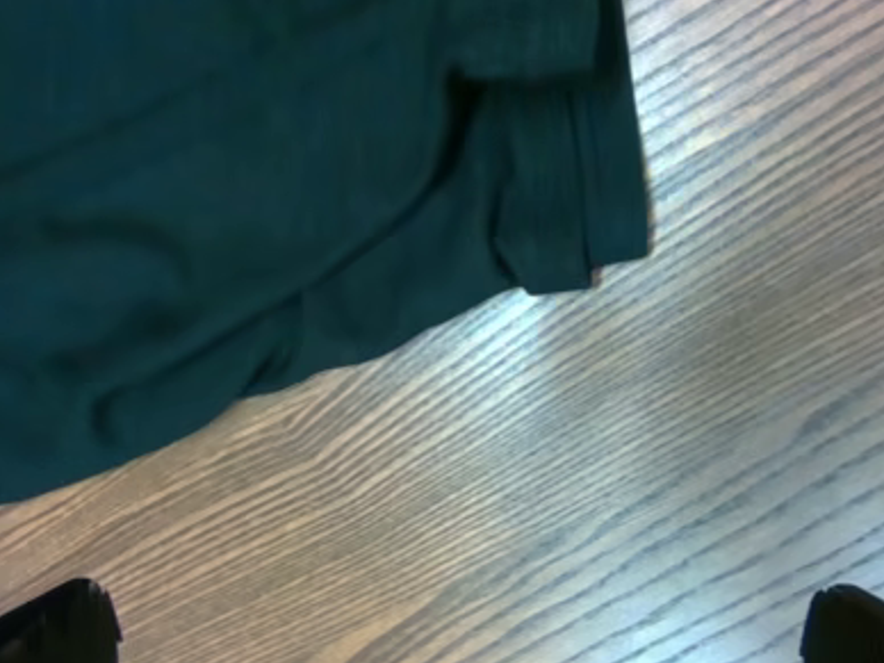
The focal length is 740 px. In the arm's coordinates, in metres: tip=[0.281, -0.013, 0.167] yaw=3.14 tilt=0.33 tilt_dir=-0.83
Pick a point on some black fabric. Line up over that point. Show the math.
Black fabric: pixel (137, 174)
Going straight down, the gripper lands at: (573, 358)
Error right in the picture ≈ -0.176 m
Error up in the picture ≈ 0.067 m
Picture right, in the arm's axes = (cos(yaw), sin(yaw)) = (cos(3.14), sin(3.14)) = (-1.000, 0.002)
Picture up, in the arm's axes = (-sin(yaw), cos(yaw)) = (-0.002, -1.000)
Move = error right × picture right + error up × picture up = -0.176 × (-1.000, 0.002) + 0.067 × (-0.002, -1.000) = (0.176, -0.067) m
Target = tip + move = (0.281, -0.013) + (0.176, -0.067) = (0.457, -0.080) m
Distance to move = √(0.176² + (-0.067)²) = 0.188 m
Lined up to begin with (within 0.02 m)? 0.188 ≥ 0.02, so no
